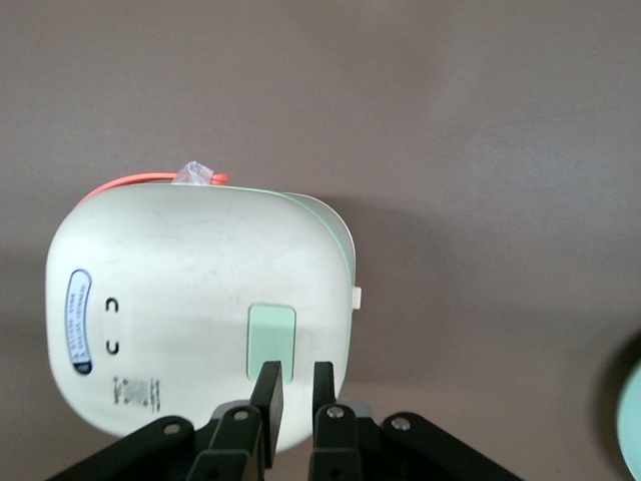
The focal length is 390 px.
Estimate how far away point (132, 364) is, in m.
0.231
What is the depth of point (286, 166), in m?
0.381
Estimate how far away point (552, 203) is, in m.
0.352
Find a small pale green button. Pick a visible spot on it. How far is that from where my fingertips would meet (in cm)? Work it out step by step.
Where the fingertips would meet: pixel (300, 373), depth ≈ 15.5 cm
Small pale green button: pixel (272, 323), depth ≈ 21.8 cm
Ahead = object depth − fingertip depth = 21.8 − 15.5 = 6.3 cm
Right of the fingertips ≈ -2.0 cm
Down from the fingertips ≈ -0.7 cm
Total distance = √(ahead² + right² + down²) = √(6.3² + (-2.0)² + (-0.7)²) = 6.6 cm
